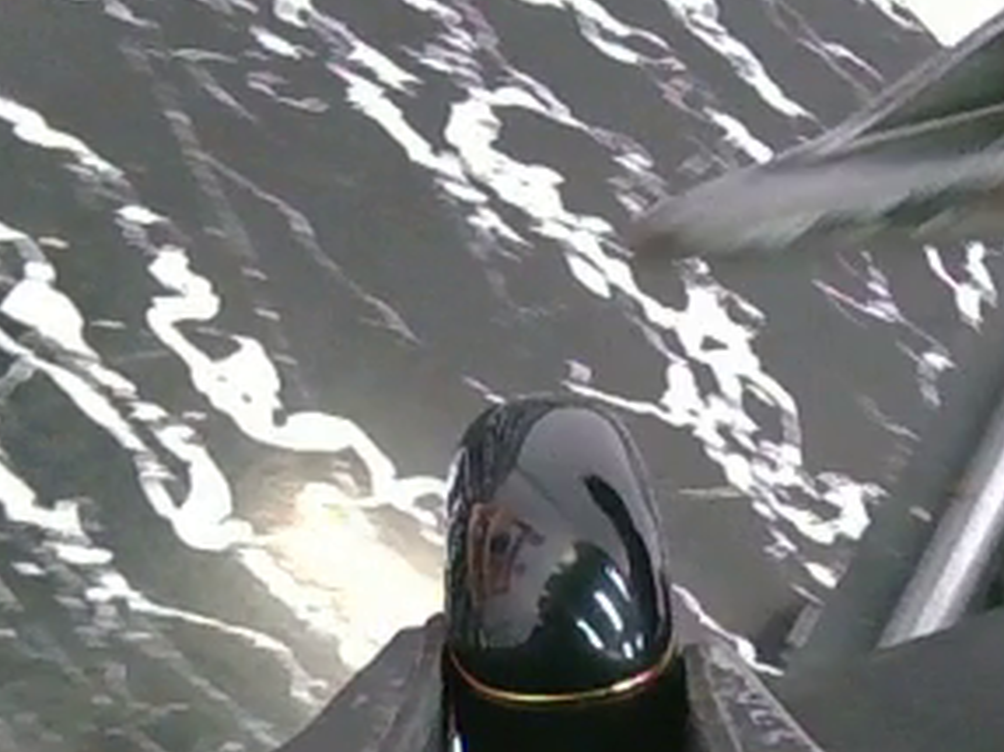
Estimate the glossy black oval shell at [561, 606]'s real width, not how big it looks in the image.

20 millimeters

